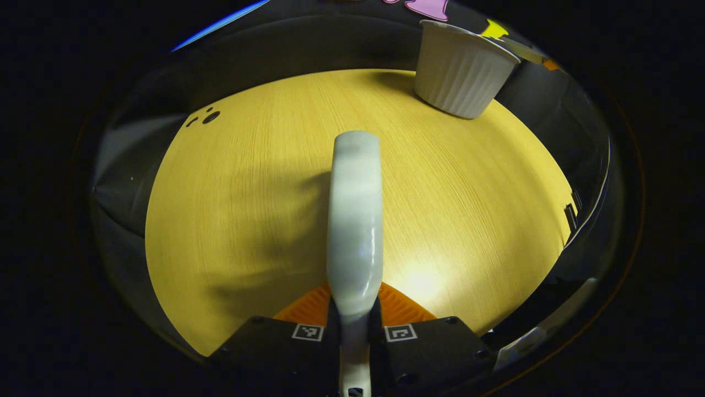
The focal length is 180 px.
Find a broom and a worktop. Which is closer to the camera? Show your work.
Broom: at (355, 220), depth ≈ 10.0 cm
Worktop: at (231, 193), depth ≈ 18.9 cm
Comparison: 10.0 < 18.9
Answer: broom
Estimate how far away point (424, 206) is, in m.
0.188
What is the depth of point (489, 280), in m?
0.148
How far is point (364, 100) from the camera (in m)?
0.271
